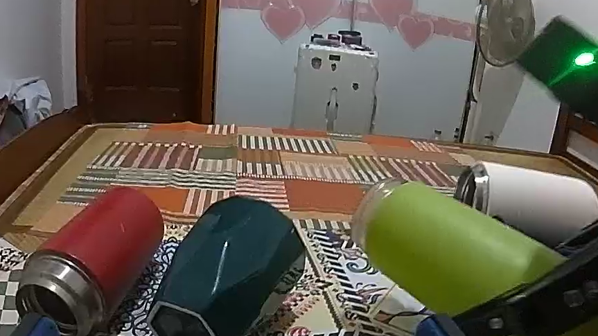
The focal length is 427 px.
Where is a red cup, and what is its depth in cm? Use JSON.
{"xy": [99, 268], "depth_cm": 22.4}
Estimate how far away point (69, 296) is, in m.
0.205
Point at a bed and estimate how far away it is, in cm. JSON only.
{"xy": [272, 170], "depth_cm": 104.5}
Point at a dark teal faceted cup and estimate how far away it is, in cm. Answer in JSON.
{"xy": [229, 281], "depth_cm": 20.7}
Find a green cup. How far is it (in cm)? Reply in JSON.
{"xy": [465, 262], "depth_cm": 19.0}
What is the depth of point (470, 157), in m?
1.299
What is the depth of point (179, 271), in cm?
21.3
